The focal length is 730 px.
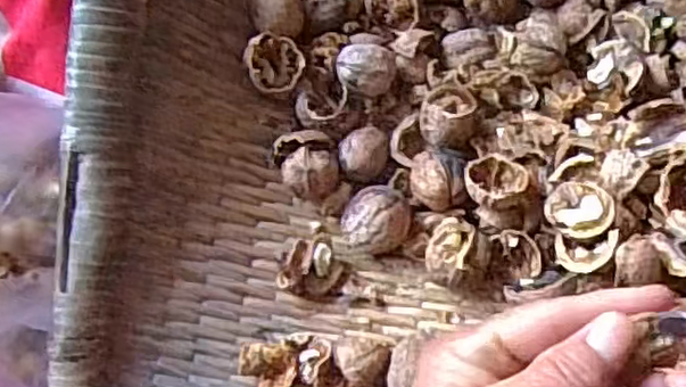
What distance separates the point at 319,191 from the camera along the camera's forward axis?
1.244 feet

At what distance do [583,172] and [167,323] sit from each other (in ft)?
0.726

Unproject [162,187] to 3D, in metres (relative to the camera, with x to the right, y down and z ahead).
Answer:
(-0.094, -0.003, 0.382)

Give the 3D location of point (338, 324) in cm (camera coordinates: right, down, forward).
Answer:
(-0.2, 6.7, 37.0)

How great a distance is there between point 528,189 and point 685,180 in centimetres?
7.2

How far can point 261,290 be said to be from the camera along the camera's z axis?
384mm

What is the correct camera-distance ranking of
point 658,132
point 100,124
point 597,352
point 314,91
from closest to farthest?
point 597,352 < point 658,132 < point 100,124 < point 314,91

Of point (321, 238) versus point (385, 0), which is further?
point (385, 0)

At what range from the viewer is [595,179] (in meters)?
0.350

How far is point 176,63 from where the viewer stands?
389mm

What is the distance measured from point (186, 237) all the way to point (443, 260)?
0.446 ft

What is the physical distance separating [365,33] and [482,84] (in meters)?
0.077

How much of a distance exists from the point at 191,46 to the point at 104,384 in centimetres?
17.9

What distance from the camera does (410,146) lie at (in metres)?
0.389

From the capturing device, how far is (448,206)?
1.200 ft

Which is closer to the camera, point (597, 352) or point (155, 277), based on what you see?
point (597, 352)

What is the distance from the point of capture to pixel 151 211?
1.242ft

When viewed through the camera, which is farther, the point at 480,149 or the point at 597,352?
the point at 480,149

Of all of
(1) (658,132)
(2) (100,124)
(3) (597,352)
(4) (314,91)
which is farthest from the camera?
(4) (314,91)

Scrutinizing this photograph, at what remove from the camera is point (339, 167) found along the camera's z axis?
1.265ft

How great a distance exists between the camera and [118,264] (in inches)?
14.50

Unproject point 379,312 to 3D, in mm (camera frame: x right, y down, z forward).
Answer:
(18, 60, 367)
